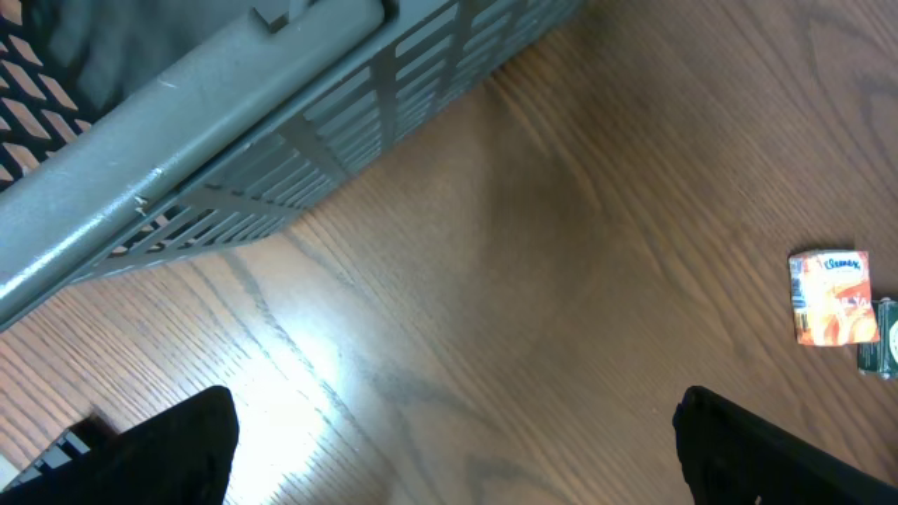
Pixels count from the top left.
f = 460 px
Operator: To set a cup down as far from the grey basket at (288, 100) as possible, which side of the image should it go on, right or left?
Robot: right
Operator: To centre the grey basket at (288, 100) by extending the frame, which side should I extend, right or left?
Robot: left
